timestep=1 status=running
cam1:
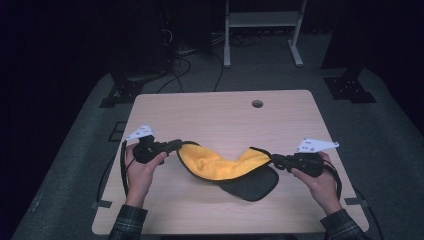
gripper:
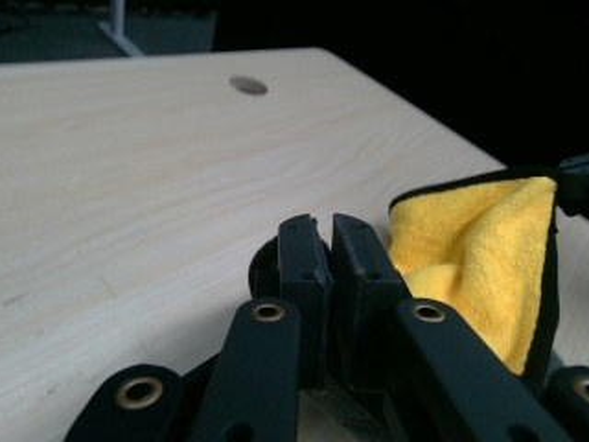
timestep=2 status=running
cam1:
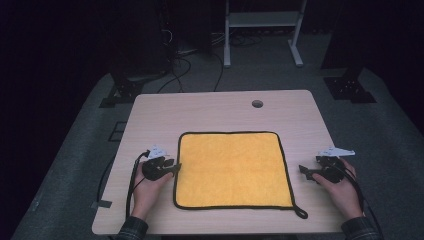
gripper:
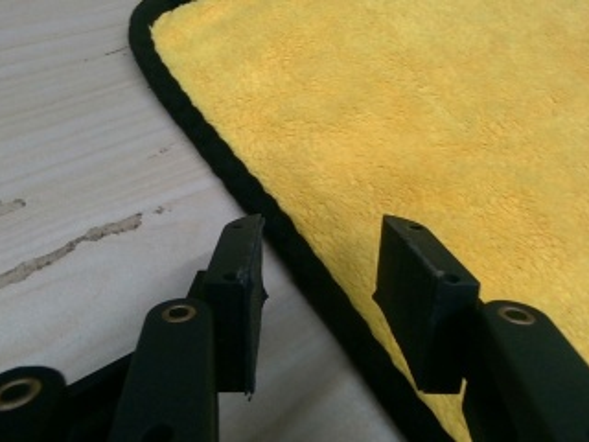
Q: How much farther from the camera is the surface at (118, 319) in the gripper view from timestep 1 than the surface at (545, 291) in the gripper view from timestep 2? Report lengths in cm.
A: 9.6 centimeters
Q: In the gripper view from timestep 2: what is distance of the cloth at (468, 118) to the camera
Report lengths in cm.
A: 16.6 centimeters
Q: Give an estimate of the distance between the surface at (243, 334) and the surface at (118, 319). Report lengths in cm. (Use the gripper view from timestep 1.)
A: 19.1 centimeters
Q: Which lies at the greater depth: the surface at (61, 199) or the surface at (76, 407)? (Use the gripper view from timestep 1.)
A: the surface at (61, 199)
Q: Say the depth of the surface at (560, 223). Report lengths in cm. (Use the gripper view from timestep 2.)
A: 14.4 centimeters
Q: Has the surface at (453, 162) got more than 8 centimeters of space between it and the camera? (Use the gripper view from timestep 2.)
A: yes
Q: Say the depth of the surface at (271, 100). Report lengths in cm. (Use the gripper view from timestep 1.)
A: 48.8 centimeters
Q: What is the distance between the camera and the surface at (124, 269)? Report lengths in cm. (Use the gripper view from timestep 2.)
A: 11.9 centimeters
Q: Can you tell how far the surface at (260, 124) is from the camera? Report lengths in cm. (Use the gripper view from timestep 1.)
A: 43.8 centimeters
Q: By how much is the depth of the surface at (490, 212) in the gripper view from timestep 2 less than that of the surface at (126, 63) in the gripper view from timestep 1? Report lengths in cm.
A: 30.2 centimeters
